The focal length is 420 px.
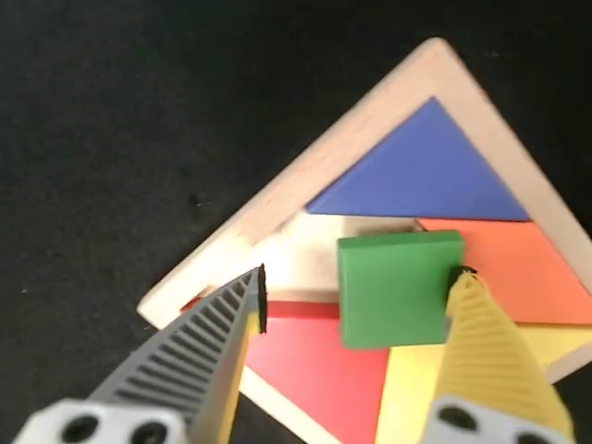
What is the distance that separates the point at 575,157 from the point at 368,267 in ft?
0.213

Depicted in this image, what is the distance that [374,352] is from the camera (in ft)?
0.456

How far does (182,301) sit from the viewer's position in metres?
0.132

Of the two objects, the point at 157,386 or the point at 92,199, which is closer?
the point at 157,386

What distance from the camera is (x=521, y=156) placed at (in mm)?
114

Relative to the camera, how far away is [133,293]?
0.441ft

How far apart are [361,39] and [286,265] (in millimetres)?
68

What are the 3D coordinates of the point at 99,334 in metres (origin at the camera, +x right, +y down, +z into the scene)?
(-0.062, 0.039, 0.141)

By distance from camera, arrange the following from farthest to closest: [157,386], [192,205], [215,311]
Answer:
[192,205]
[215,311]
[157,386]

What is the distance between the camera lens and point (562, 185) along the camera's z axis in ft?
0.397

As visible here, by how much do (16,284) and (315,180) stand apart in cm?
10.1

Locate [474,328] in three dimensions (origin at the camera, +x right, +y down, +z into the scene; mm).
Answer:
(44, 26, 98)

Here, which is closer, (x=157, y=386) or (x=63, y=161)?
(x=157, y=386)

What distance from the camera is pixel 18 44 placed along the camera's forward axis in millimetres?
107

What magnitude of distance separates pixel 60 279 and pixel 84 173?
1.48 inches

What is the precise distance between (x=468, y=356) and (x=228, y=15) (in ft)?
0.316

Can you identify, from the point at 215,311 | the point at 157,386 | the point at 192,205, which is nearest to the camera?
the point at 157,386

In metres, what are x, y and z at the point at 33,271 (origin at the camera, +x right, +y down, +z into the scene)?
(-0.079, 0.017, 0.132)

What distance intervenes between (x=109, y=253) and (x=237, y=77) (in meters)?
0.066

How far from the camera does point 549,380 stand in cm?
14.7

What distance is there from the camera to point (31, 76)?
0.109 meters

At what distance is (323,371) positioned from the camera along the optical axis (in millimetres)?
141

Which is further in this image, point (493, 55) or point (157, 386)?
point (493, 55)
